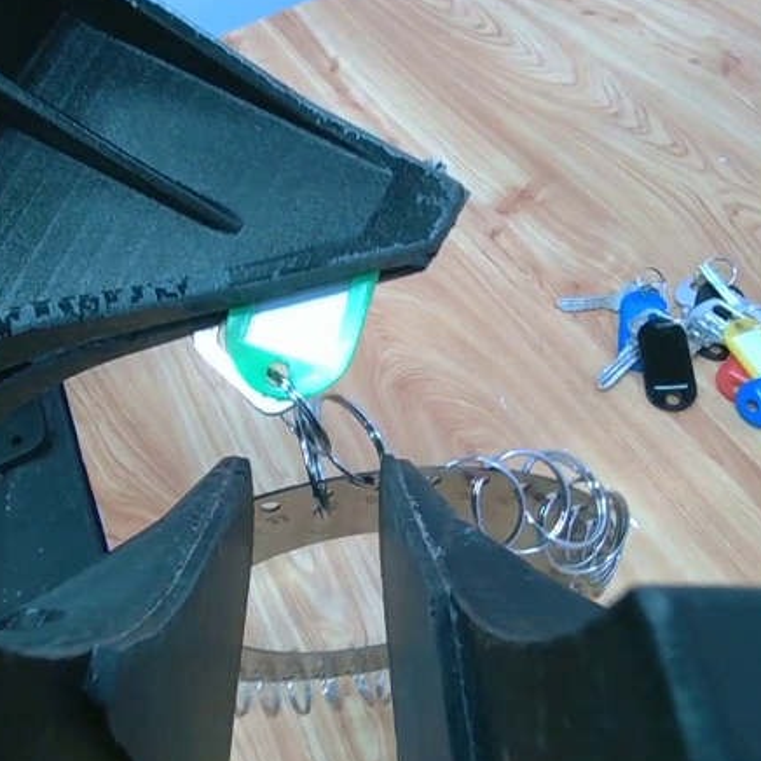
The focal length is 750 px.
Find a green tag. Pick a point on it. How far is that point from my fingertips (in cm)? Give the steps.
Where the fingertips would meet: at (287, 479), depth: about 14.9 cm
Green tag: at (295, 332), depth: about 12.3 cm
Ahead = object depth - fingertip depth = 12.3 - 14.9 = -2.6 cm
Right of the fingertips: about 0.2 cm
Down from the fingertips: about -2.7 cm
Distance = sqrt(ahead^2 + right^2 + down^2) = sqrt((-2.6)^2 + 0.2^2 + (-2.7)^2) = 3.8 cm
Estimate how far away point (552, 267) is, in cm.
40.4
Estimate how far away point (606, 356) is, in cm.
36.4
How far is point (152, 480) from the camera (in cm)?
37.0
